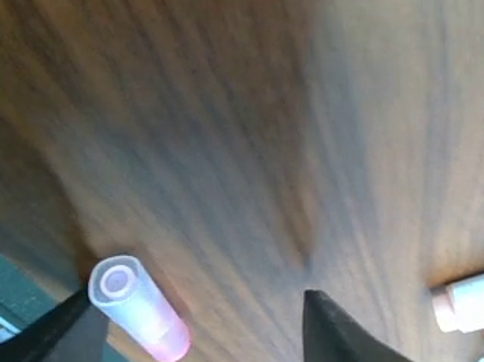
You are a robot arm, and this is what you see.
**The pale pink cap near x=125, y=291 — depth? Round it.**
13 cm

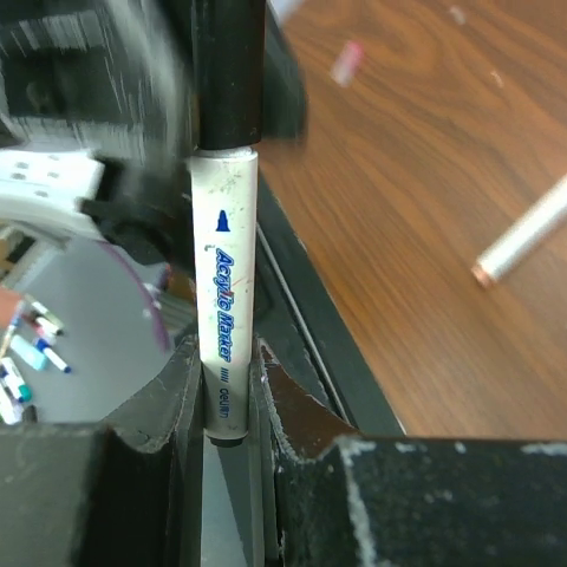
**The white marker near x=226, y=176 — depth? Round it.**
9 cm

